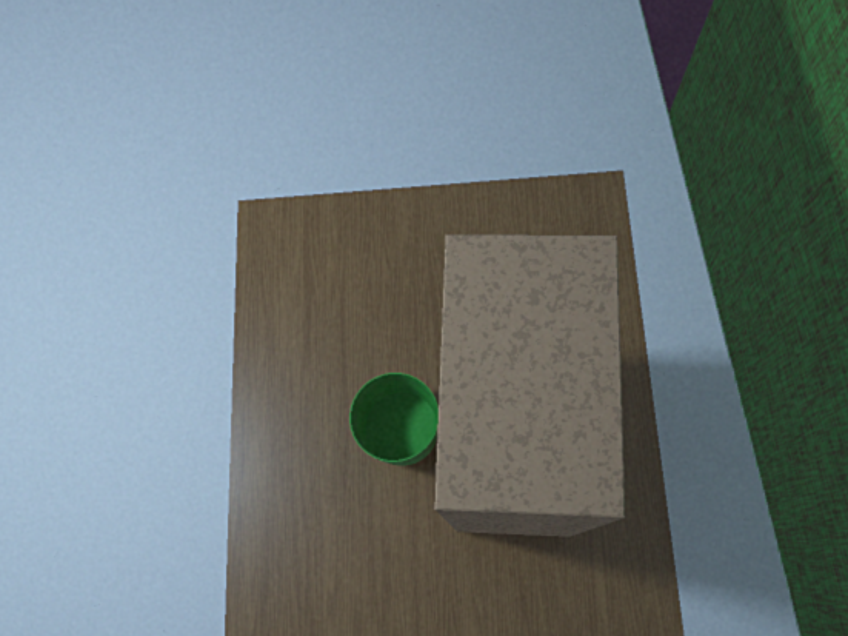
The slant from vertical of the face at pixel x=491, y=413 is 90°.
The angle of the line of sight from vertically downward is 19°.
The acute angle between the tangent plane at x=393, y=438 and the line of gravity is 90°.
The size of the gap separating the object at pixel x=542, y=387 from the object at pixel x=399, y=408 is 1.3 centimeters.
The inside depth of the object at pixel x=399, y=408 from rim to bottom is 4.9 centimeters.
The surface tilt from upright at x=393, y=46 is 90°.
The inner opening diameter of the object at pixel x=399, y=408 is 6.4 centimeters.
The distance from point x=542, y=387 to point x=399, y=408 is 26.3 centimeters.
